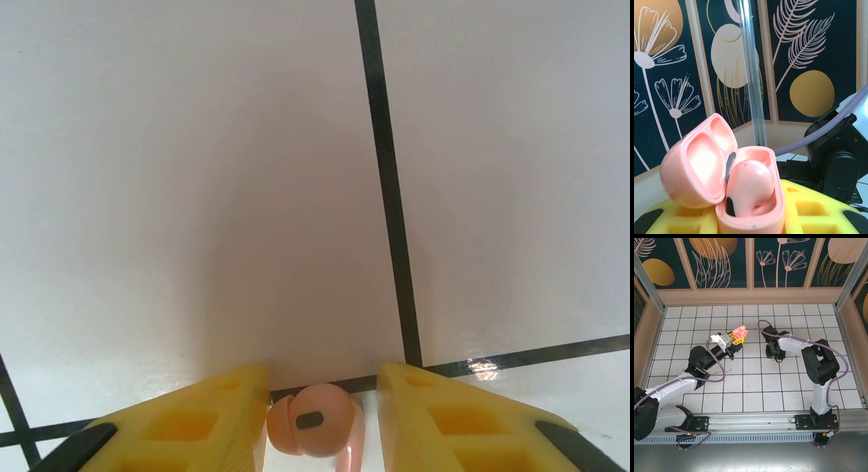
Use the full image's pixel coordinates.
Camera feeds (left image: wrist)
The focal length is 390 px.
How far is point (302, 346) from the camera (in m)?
0.092
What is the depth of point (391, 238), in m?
0.087
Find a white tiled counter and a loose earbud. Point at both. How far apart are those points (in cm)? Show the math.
White tiled counter: pixel (197, 197), depth ≈ 8.5 cm
Loose earbud: pixel (310, 421), depth ≈ 8.4 cm
Offset in the image plane ≈ 5.5 cm
Depth offset = 8.5 − 8.4 = 0.1 cm
Straight-line distance = √(offset in the image plane² + depth offset²) = √(5.5² + 0.1²) = 5.5 cm
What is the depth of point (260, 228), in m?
0.086
